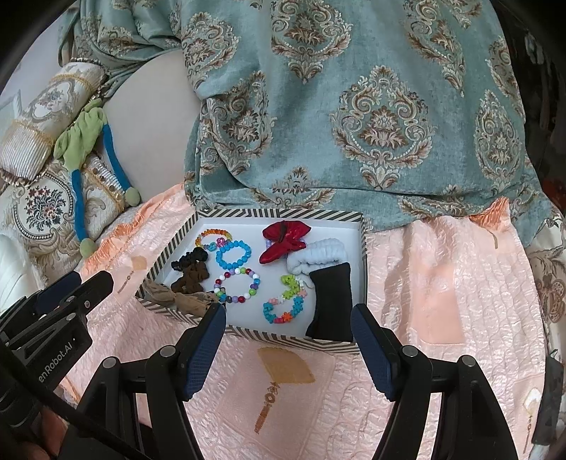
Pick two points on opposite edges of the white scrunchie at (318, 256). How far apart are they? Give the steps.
Real size ≈ 8.5 cm
Edge pixels: (286, 266), (345, 247)
Size in the image = √((345 − 286)² + (266 − 247)²) = 62 px
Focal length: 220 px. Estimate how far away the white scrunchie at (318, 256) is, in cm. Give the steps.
Depth = focal length × real size / size in the image = 220 × 8.5 / 62 = 30.2 cm
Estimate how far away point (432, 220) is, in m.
0.34
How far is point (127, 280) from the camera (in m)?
0.36
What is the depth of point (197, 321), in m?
0.25
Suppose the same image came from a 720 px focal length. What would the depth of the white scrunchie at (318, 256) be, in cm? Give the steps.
Depth = focal length × real size / size in the image = 720 × 8.5 / 62 = 98.7 cm
